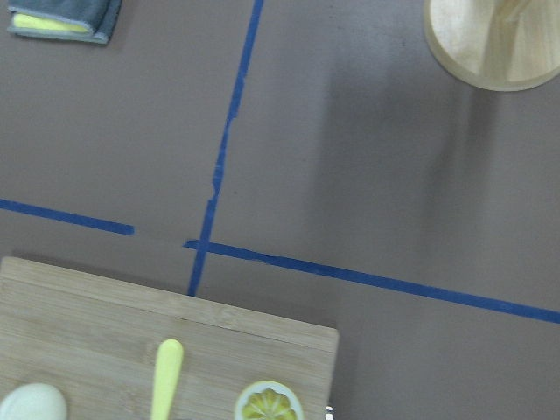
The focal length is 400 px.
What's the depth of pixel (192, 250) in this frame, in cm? approximately 38.8 centimetres
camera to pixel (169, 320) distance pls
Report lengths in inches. approximately 14.4 inches
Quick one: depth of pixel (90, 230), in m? approximately 0.402 metres
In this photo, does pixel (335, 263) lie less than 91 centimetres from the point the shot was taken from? yes
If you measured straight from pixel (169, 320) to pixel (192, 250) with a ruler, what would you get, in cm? approximately 6.7 centimetres
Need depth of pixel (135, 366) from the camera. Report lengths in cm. approximately 36.4 centimetres
